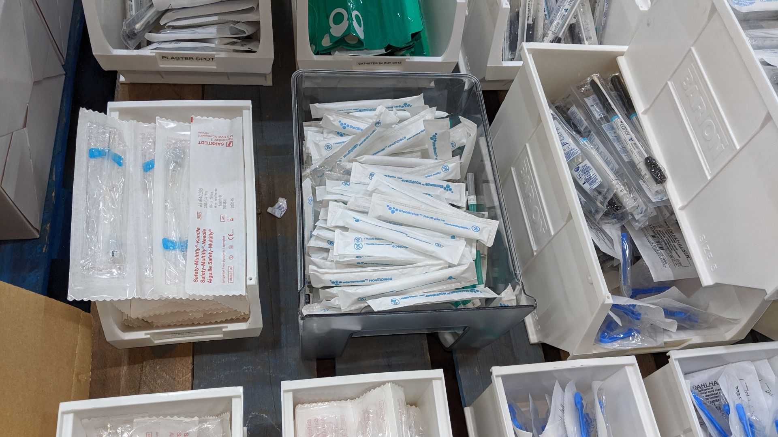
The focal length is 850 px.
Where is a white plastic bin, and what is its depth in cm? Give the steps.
Location: (253, 285)
Edge pixels: (187, 340), (204, 100)
Apparent size = √((204 − 187)² + (340 − 100)²) = 241 px
Physical size ≈ 22.9 cm
Distance from the camera = focal length × physical size ÷ apparent size = 850 × 22.9 ÷ 241 = 80.8 cm
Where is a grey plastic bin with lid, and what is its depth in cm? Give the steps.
Location: (488, 187)
Edge pixels: (385, 72), (448, 347)
Apparent size = √((448 − 385)² + (347 − 72)²) = 282 px
Physical size ≈ 27.2 cm
Distance from the camera = focal length × physical size ÷ apparent size = 850 × 27.2 ÷ 282 = 82.0 cm
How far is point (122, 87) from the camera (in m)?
0.95
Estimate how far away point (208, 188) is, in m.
0.80
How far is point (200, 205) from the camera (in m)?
0.79
